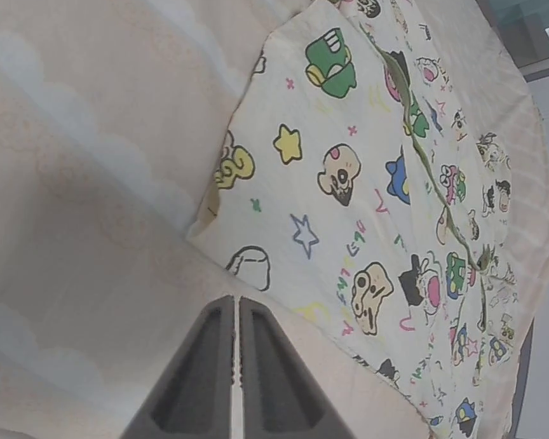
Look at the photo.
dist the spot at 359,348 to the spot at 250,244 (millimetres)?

Close to 122 mm.

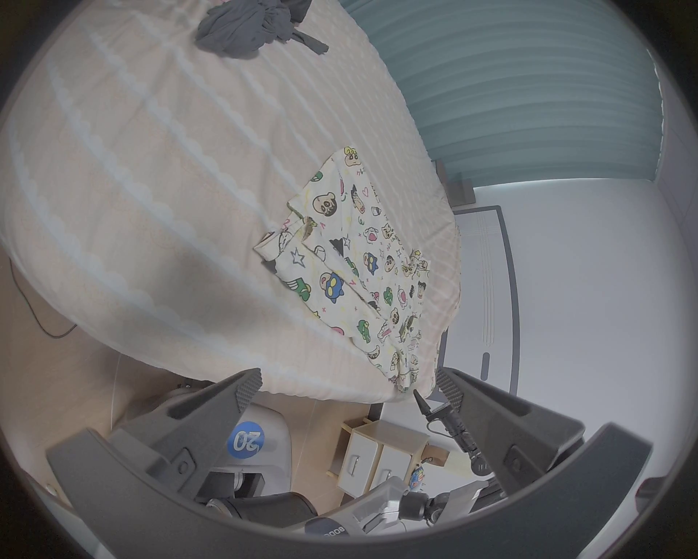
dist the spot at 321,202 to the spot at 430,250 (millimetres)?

Close to 680 mm.

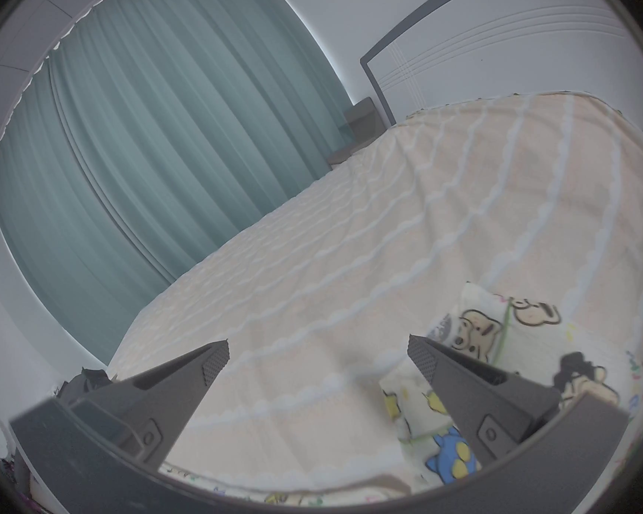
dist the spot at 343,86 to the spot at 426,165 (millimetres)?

Close to 1187 mm.

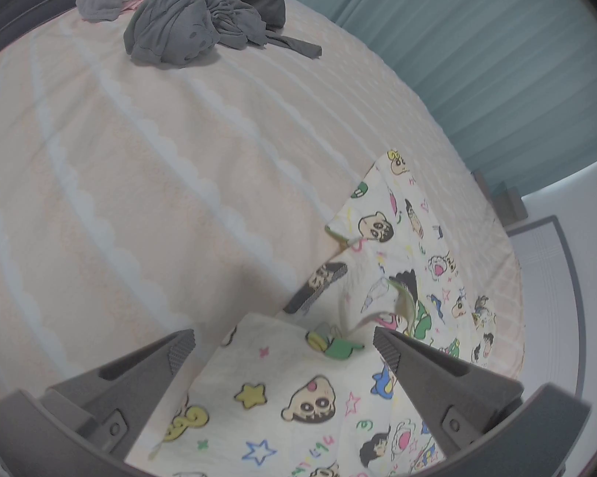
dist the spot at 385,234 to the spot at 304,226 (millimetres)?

Close to 105 mm.

